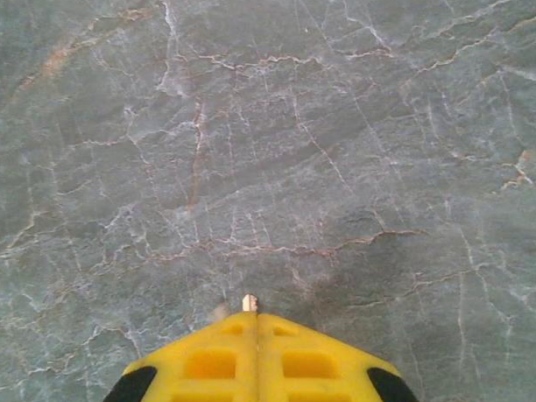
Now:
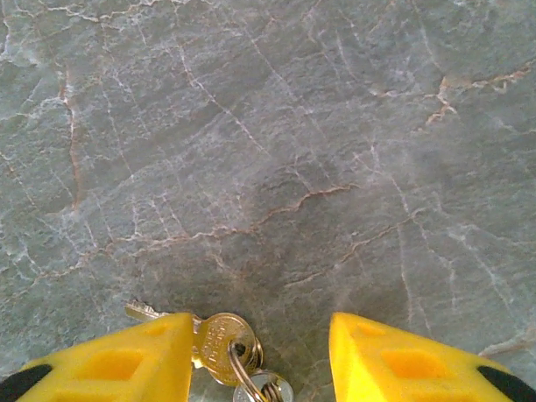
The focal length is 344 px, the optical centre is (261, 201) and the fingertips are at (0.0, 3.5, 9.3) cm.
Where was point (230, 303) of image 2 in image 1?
[298, 311]
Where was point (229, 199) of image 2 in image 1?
[313, 224]
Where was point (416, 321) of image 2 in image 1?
[466, 366]
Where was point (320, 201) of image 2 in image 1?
[391, 240]
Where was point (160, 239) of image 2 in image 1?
[250, 246]
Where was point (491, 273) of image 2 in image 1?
out of view
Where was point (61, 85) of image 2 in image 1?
[197, 113]
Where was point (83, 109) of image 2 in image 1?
[209, 133]
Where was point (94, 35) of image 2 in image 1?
[228, 79]
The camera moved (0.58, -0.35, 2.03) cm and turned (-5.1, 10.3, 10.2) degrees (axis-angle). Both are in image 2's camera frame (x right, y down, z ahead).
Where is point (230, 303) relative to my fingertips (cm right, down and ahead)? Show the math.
Match in image 1: (298, 311)
Lens distortion: small
With the camera's turn undone = (298, 311) rotated by (5.1, -10.3, -10.2) degrees = (252, 275)
Shift in y = 275 - 303 = -28 px
Pixels from centre = 275 - 201 = 74 px
Depth = (focal length · move down - pixels from centre · move ahead) / shift = (344 · (-0.35) - 74 · 2.03) / (-28) = (-120.4 - 150.22) / (-28) = -270.62 / (-28) = 9.7 cm
Right of the camera = (x - centre x) · depth / focal length = (230 - 261) · 9.7 / 344 = -0.9 cm
Down from the camera = (y - centre y) · depth / focal length = (303 - 201) · 9.7 / 344 = 2.9 cm
From the fingertips = (right, down, depth) - fingertips = (-0.9, 2.9, 9.7) - (0.0, 3.5, 9.3) = (-0.9, -0.6, 0.4) cm
Between the fingers? maybe
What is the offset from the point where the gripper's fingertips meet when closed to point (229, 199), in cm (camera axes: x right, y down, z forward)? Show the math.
Match in image 1: (313, 224)
Lens distortion: small
With the camera's turn undone = (313, 224) rotated by (5.1, -10.3, -10.2) degrees = (252, 189)
Shift in x = 252 - 229 = 23 px
Pixels from centre = 252 - 261 = -9 px
Depth = (focal length · move right - pixels from centre · move ahead) / shift = (344 · 0.58 - (-9) · 2.03) / 23 = (199.52 - (-18.27)) / 23 = 217.79 / 23 = 9.5 cm
Right of the camera = (x - centre x) · depth / focal length = (229 - 261) · 9.5 / 344 = -0.9 cm
Down from the camera = (y - centre y) · depth / focal length = (199 - 201) · 9.5 / 344 = -0.1 cm
From the fingertips = (right, down, depth) - fingertips = (-0.9, -0.1, 9.5) - (0.0, 3.5, 9.3) = (-0.9, -3.6, 0.2) cm
Between the fingers? no
